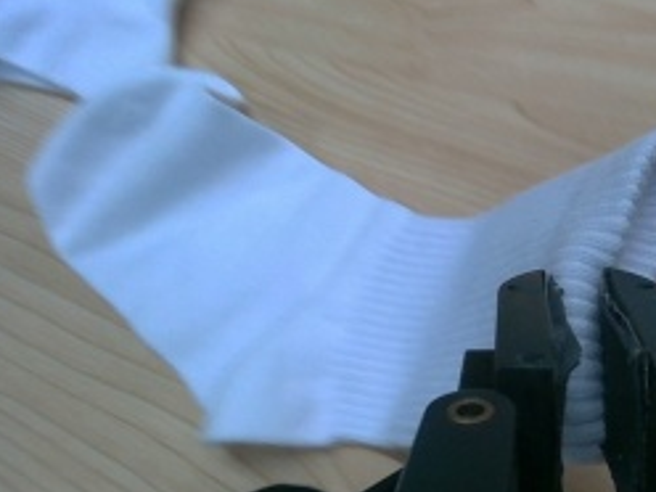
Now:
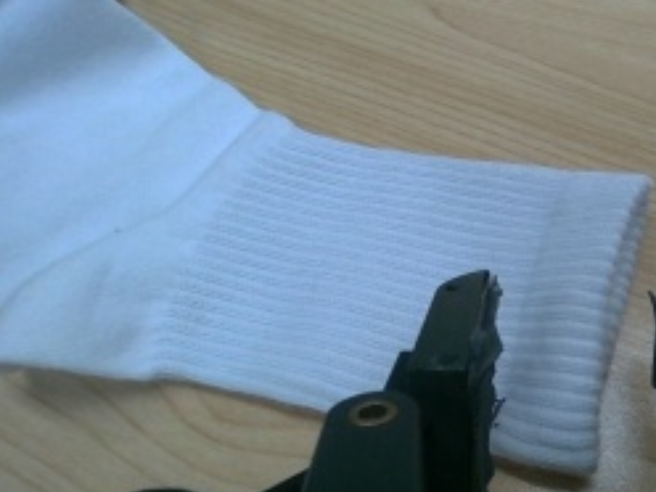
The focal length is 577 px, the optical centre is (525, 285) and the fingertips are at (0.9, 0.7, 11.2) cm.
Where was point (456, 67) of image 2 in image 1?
[544, 165]
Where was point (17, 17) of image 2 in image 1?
[169, 137]
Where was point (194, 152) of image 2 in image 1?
[329, 242]
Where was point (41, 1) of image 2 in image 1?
[181, 120]
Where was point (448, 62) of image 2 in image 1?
[536, 159]
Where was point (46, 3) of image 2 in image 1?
[186, 123]
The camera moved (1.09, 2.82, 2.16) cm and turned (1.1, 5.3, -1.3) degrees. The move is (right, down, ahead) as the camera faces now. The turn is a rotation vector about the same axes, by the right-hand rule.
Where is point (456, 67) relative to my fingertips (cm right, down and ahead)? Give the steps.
Match in image 1: (544, 165)
Lens distortion: small
Without the rotation = (544, 165) rotated by (-1.1, -5.3, 1.3) degrees = (493, 176)
Shift in y = 176 − 67 = 109 px
Pixels from centre = 176 − 285 = -109 px
Depth = (focal length × move down − pixels from centre × move ahead) ÷ shift = (577 × 2.82 − (-109) × 2.16) ÷ 109 = (1627.14 − (-235.44)) ÷ 109 = 1862.58 ÷ 109 = 17.1 cm
Right of the camera = (x − centre x) × depth ÷ focal length = (456 − 525) × 17.1 ÷ 577 = -2.0 cm
Down from the camera = (y − centre y) × depth ÷ focal length = (67 − 285) × 17.1 ÷ 577 = -6.5 cm
Offset = (right, down, depth) − fingertips = (-2.0, -6.5, 17.1) − (0.9, 0.7, 11.2) = (-2.9, -7.2, 5.9) cm
If I closed now, would that point be between the fingertips? no
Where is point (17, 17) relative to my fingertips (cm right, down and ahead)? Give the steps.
Match in image 1: (169, 137)
Lens distortion: small
Without the rotation = (169, 137) rotated by (-1.1, -5.3, 1.3) degrees = (96, 130)
Shift in y = 130 − 17 = 113 px
Pixels from centre = 130 − 285 = -155 px
Depth = (focal length × move down − pixels from centre × move ahead) ÷ shift = (577 × 2.82 − (-155) × 2.16) ÷ 113 = (1627.14 − (-334.8)) ÷ 113 = 1961.94 ÷ 113 = 17.4 cm
Right of the camera ≈ -15.5 cm
Down from the camera ≈ -8.1 cm
Offset = (right, down, depth) − fingertips = (-15.5, -8.1, 17.4) − (0.9, 0.7, 11.2) = (-16.4, -8.8, 6.2) cm
If I closed now, would that point be between the fingertips? no
